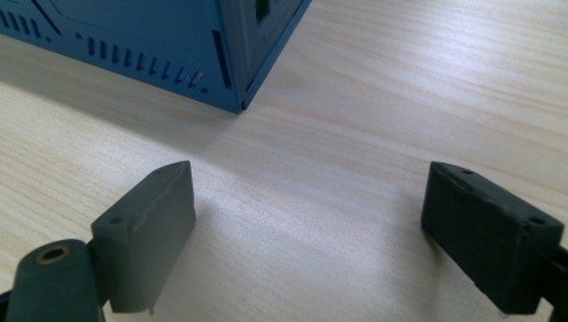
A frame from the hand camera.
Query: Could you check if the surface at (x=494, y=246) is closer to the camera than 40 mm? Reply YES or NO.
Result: NO.
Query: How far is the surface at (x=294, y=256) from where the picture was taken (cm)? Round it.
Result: 10 cm.
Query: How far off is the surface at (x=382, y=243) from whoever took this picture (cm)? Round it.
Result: 10 cm.
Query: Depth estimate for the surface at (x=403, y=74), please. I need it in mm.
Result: 145 mm.
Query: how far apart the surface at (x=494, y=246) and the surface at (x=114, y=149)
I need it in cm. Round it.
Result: 14 cm.
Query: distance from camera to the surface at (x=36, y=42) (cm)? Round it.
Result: 15 cm.
